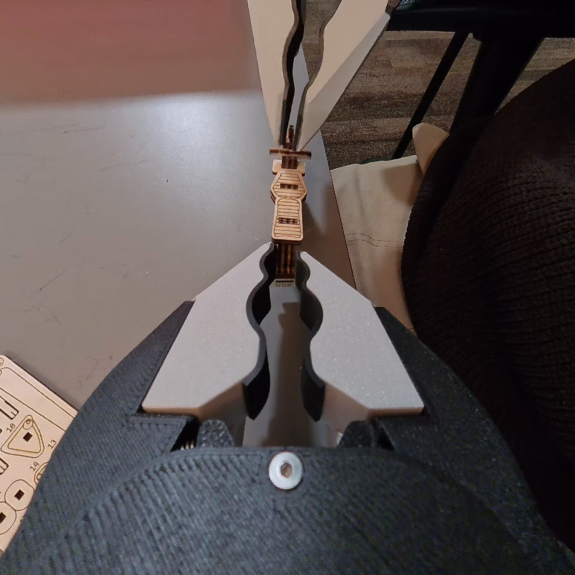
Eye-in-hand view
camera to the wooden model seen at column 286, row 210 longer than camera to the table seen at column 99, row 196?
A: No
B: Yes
A

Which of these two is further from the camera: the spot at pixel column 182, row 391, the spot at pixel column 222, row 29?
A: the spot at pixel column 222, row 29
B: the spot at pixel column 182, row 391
A

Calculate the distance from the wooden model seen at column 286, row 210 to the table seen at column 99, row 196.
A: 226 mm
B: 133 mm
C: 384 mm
B

